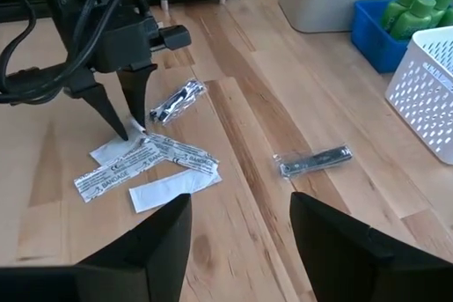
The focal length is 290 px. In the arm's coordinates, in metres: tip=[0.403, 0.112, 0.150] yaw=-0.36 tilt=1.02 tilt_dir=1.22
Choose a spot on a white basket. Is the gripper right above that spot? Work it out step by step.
White basket: at (440, 91)
Spot straight below the gripper: (232, 294)
Gap right in the image ≈ 0.225 m
Gap up in the image ≈ 0.186 m
Image right, in the arm's axes = (cos(yaw), sin(yaw)) = (cos(-0.36), sin(-0.36)) = (0.936, -0.352)
Image up, in the arm's axes = (-sin(yaw), cos(yaw)) = (0.352, 0.936)
Move = gap right × image right + gap up × image up = 0.225 × (0.936, -0.352) + 0.186 × (0.352, 0.936) = (0.276, 0.095) m
New position = tip + move = (0.403, 0.112) + (0.276, 0.095) = (0.679, 0.207) m
Length of the move = √(0.276² + 0.095²) = 0.292 m
Lined up (within 0.02 m)? 0.292 ≥ 0.02, so no
